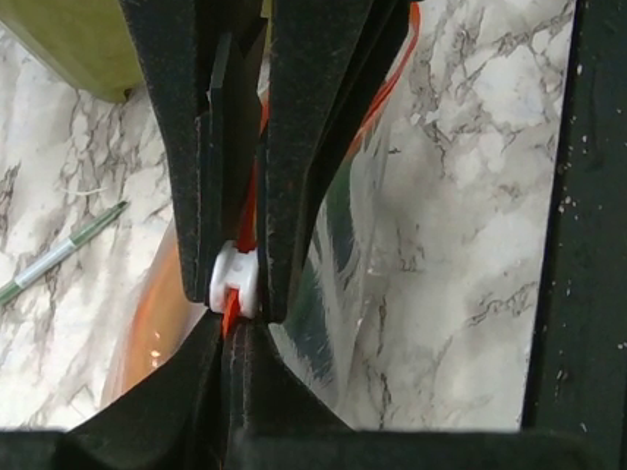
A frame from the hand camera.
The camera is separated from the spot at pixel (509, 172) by 37.5 cm.
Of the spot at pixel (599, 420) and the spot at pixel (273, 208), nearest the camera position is the spot at pixel (273, 208).
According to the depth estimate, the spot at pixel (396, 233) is 37.6 cm from the camera.
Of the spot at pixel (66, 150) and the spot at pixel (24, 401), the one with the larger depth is the spot at pixel (66, 150).
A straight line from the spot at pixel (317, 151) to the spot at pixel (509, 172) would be 28.3 cm long.
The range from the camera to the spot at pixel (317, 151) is 11.6 cm.
